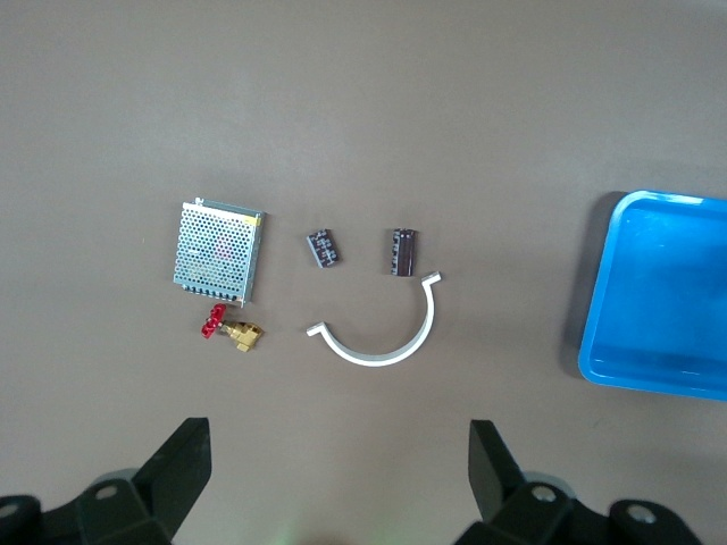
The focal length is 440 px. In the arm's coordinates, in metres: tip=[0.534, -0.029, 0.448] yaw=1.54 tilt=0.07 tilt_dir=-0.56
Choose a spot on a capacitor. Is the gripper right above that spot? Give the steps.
Capacitor: pixel (403, 252)
Spot straight below the gripper: (371, 274)
Offset right in the image ≈ 0.044 m
Offset up in the image ≈ 0.031 m
Image right, in the arm's axes = (cos(yaw), sin(yaw)) = (cos(1.54), sin(1.54)) = (0.031, 1.000)
Image up, in the arm's axes = (-sin(yaw), cos(yaw)) = (-1.000, 0.031)
Move = offset right × image right + offset up × image up = 0.044 × (0.031, 1.000) + 0.031 × (-1.000, 0.031) = (-0.030, 0.045) m
Goal = tip + move = (0.534, -0.029) + (-0.030, 0.045) = (0.504, 0.016) m
Distance to move = √((-0.030)² + 0.045²) = 0.054 m
Lined up (within 0.02 m)? 0.054 ≥ 0.02, so no
